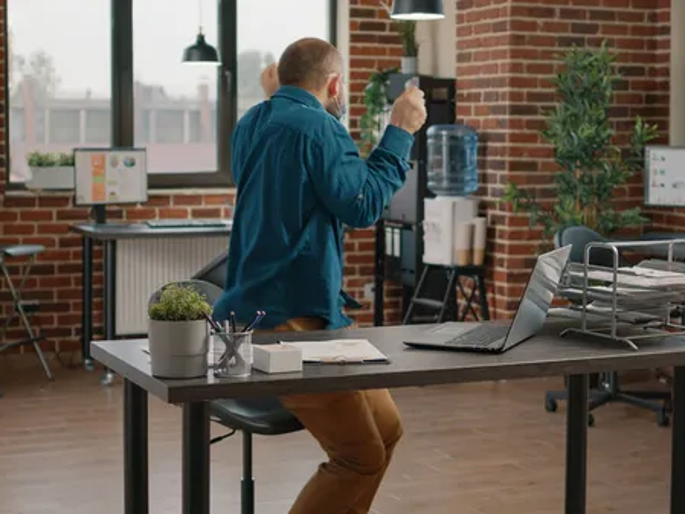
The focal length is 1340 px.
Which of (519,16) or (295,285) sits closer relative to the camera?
(295,285)

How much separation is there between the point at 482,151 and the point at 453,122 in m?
0.34

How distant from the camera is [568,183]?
7.22 m

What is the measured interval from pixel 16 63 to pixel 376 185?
5026 mm

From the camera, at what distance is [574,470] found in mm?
3812

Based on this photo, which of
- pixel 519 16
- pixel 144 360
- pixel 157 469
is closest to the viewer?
pixel 144 360

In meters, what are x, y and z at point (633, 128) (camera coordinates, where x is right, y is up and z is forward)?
(1.69, 0.74, 7.81)

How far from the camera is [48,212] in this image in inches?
314

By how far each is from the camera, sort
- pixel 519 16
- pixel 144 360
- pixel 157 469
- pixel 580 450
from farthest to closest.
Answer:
pixel 519 16 > pixel 157 469 > pixel 580 450 > pixel 144 360

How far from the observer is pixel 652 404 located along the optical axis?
6.29m

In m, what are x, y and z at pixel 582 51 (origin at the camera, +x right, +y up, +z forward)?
(1.30, 1.12, 7.32)

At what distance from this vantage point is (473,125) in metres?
7.81

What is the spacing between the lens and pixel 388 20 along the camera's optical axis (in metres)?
8.62

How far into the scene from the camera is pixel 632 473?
542cm

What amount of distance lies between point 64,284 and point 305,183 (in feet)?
16.0

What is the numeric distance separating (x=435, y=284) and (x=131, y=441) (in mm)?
4991

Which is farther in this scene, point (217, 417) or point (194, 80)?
point (194, 80)

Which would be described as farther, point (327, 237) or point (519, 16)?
point (519, 16)

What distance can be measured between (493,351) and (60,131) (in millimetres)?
5462

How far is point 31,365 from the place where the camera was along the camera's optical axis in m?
7.90

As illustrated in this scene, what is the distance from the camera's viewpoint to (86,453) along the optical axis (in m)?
5.73

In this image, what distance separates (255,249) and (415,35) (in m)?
5.16

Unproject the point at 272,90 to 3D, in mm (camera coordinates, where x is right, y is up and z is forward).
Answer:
(-250, 592, 4781)
